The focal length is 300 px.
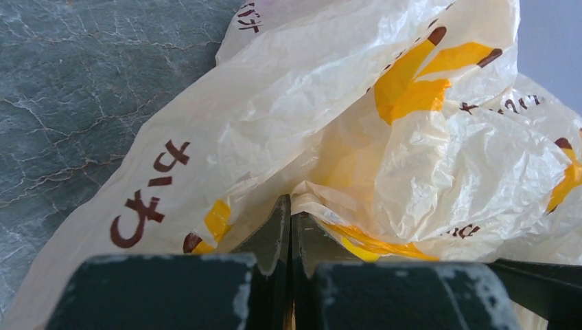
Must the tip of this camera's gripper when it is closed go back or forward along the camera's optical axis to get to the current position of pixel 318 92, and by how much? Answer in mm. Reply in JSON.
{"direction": "back", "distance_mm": 36}

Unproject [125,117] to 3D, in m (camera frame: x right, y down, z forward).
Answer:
(-0.085, -0.024, 0.147)

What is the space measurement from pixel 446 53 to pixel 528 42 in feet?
2.162

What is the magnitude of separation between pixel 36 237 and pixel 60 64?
76 millimetres

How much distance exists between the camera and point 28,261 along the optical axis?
0.384ft

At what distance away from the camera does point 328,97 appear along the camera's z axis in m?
0.115

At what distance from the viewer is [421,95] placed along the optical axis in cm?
15.0

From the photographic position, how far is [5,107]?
0.120 metres

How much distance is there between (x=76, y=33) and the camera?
13.9cm

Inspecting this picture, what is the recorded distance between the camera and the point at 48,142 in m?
0.126

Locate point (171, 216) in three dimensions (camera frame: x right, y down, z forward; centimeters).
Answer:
(-3.8, 1.5, 9.1)

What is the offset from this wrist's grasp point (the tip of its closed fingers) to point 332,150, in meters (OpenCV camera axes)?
(0.021, -0.026, 0.008)

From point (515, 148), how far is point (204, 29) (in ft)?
0.654

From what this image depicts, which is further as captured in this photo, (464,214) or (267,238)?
(464,214)

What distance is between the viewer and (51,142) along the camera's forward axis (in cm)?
12.7

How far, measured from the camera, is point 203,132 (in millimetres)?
100

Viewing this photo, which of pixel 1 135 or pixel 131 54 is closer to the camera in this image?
pixel 1 135

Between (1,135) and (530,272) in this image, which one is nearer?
(1,135)

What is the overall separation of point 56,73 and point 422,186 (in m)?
0.175

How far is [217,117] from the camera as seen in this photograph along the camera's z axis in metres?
0.103

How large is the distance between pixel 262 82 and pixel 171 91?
79 millimetres

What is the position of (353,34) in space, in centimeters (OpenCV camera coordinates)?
(2.3, -5.3, 11.9)

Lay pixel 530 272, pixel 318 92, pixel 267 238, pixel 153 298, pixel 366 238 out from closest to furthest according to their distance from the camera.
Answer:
pixel 153 298 → pixel 267 238 → pixel 318 92 → pixel 366 238 → pixel 530 272

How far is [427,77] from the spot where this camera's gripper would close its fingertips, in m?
0.095

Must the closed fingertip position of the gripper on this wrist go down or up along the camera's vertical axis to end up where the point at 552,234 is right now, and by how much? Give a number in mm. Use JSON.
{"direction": "down", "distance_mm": 25}

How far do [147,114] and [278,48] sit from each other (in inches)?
3.22

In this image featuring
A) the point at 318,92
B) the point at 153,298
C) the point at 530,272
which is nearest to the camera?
the point at 153,298
